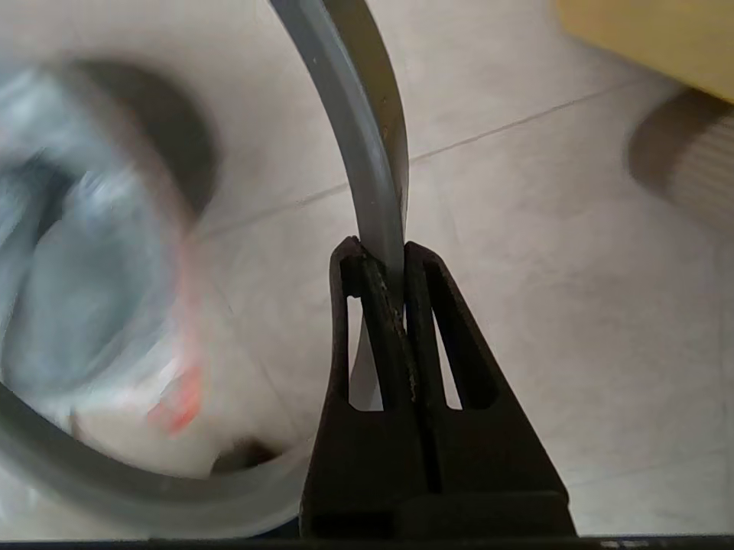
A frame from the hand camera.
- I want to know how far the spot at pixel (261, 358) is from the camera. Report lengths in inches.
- 26.6 inches
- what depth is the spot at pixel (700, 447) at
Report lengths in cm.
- 76.0 centimetres
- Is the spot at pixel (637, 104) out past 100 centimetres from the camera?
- no
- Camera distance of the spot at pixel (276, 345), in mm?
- 666 millimetres
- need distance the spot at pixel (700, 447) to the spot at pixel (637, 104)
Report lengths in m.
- 0.547 metres
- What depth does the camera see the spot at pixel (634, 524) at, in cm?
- 84.6 centimetres
